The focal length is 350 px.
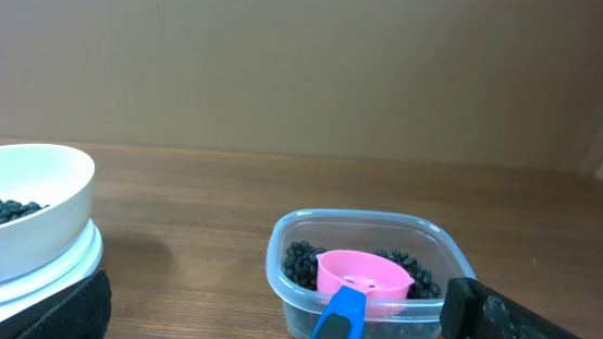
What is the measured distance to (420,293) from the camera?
309 mm

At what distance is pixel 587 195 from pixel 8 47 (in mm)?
971

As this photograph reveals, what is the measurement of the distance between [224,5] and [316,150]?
0.927 ft

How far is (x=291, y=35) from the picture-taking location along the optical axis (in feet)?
1.81

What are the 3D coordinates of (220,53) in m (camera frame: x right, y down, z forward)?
(-0.132, -0.187, 0.562)

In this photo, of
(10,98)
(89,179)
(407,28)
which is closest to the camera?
(89,179)

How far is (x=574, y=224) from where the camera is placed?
0.50m

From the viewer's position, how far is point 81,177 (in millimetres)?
342

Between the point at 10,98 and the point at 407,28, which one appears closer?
the point at 407,28

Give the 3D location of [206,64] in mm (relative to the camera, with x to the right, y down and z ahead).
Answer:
(-157, -172, 569)

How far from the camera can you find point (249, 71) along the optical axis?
57.5 cm

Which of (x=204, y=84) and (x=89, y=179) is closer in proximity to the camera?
(x=89, y=179)

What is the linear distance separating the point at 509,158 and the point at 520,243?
25.2cm

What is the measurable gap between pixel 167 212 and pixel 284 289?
253 mm

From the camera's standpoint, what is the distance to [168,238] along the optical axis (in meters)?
0.40

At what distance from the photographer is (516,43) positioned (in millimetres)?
563

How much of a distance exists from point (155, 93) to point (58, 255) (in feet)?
1.18

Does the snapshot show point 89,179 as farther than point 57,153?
No

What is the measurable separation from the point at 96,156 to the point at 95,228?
0.867 feet

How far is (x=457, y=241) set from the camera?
17.46 inches

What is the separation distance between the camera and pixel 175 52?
560 mm

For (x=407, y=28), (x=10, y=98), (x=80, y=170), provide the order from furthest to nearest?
1. (x=10, y=98)
2. (x=407, y=28)
3. (x=80, y=170)

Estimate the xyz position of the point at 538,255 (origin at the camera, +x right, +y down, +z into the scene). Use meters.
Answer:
(0.279, 0.101, 0.430)
